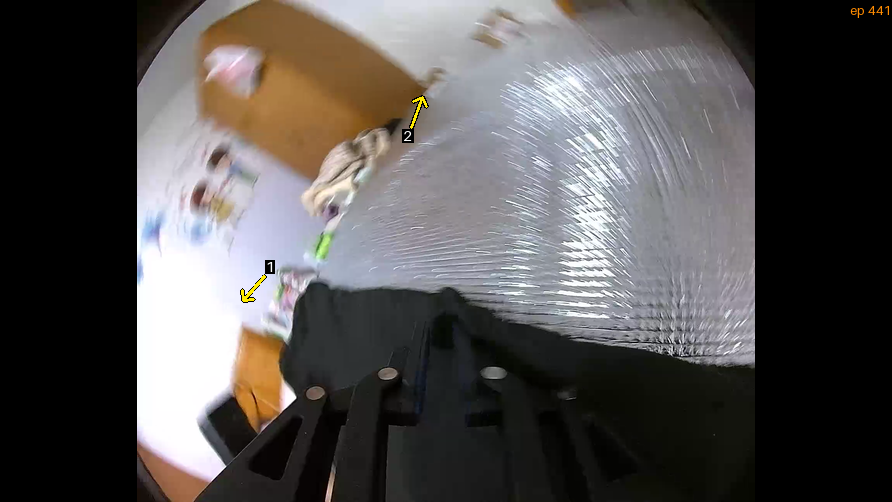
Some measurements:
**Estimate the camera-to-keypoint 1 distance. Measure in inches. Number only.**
42.6

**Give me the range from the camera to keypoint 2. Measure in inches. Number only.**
45.2

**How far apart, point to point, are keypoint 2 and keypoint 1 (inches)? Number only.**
65.1

